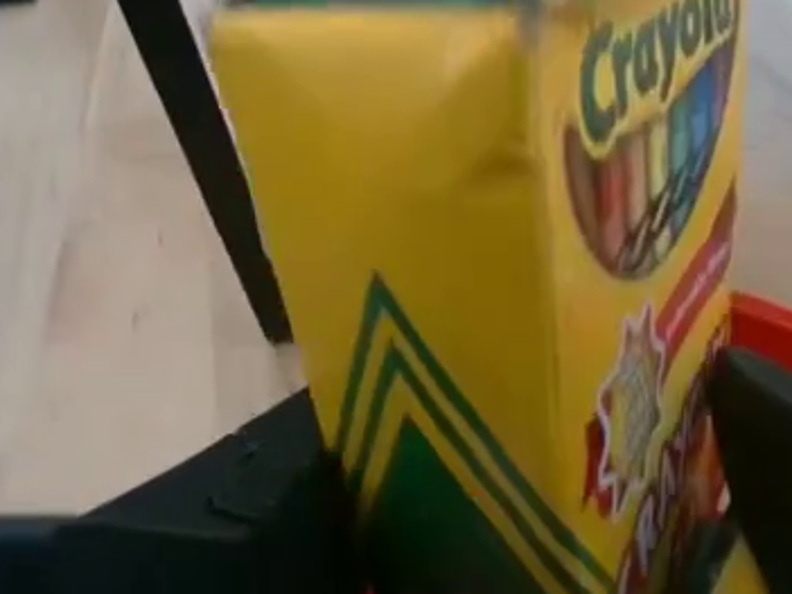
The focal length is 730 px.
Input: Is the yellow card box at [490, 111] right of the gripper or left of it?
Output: left
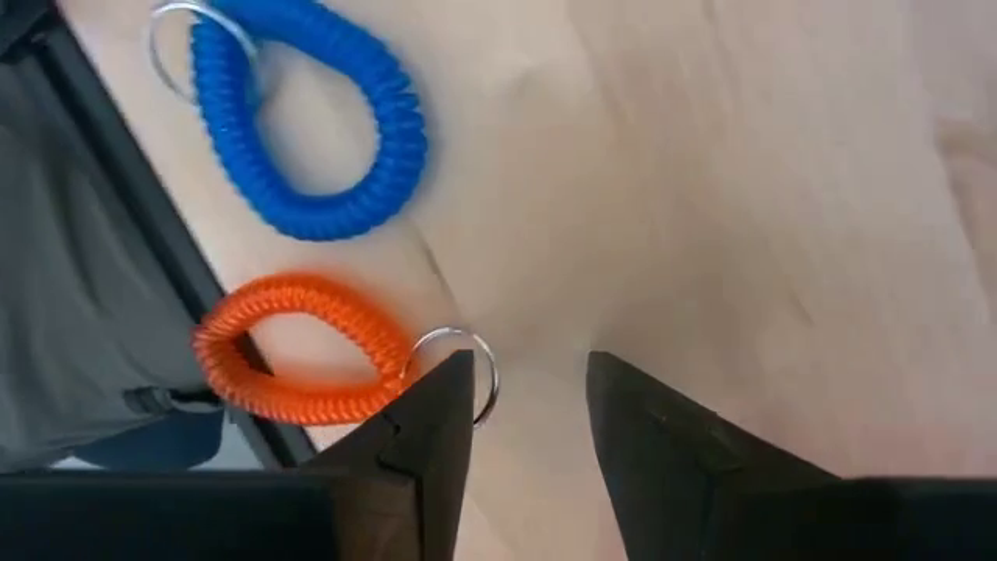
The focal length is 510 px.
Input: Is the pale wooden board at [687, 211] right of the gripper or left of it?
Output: right
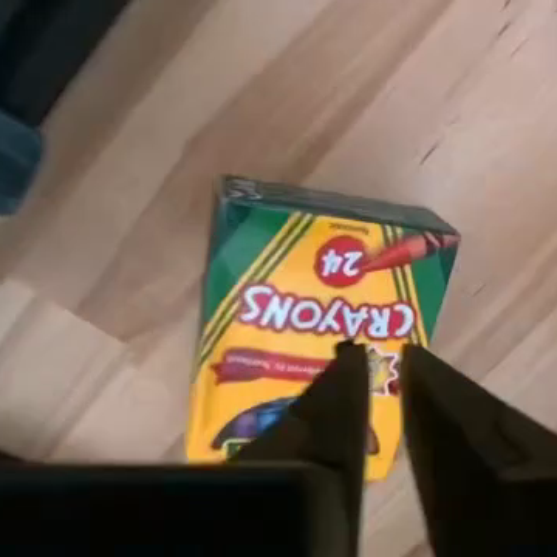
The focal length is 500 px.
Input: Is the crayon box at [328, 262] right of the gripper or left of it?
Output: left
